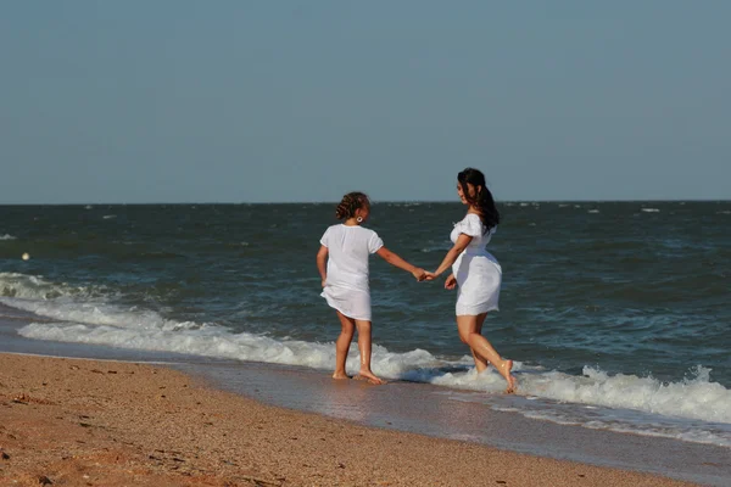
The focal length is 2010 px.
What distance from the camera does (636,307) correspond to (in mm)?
30266

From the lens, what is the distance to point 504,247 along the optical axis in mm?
59031

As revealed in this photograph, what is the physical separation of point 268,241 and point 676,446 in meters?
56.3

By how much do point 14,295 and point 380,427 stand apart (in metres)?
24.9

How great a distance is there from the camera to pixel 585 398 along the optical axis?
1594 cm

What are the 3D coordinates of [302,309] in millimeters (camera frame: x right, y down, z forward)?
(-941, 995, 30125)

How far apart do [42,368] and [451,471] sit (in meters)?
7.40

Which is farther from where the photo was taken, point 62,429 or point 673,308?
point 673,308

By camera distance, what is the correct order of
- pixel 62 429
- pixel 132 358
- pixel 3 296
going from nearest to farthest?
pixel 62 429 → pixel 132 358 → pixel 3 296

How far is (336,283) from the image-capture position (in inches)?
680

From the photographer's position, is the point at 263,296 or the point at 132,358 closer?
the point at 132,358

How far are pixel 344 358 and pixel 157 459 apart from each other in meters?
8.05

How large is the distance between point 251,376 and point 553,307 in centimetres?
1333

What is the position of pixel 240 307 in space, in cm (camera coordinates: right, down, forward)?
(-194, 99, 3119)

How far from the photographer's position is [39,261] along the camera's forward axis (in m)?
55.2

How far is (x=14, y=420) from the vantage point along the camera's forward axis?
36.1ft

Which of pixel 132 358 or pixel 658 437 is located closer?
pixel 658 437

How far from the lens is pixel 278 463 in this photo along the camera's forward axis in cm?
1014

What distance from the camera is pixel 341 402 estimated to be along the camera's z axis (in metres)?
15.0

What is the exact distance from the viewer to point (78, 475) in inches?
347

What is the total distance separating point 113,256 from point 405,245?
14.4 m

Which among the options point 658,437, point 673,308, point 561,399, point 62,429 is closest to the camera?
point 62,429

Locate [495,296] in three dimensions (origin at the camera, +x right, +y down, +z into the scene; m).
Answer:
(1.06, 0.43, 16.42)
